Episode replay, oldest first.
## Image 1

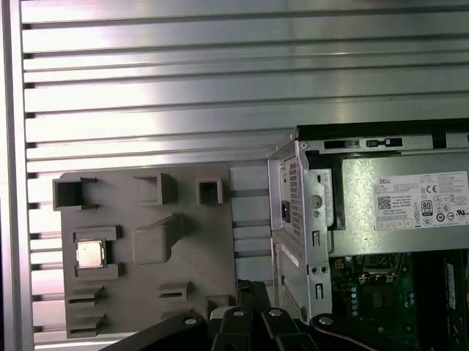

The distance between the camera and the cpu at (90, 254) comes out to 35.6cm.
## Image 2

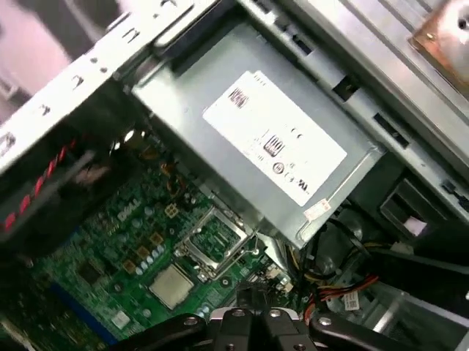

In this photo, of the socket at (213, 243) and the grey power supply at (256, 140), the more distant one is the socket.
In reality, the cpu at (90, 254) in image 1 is 3.4cm wide.
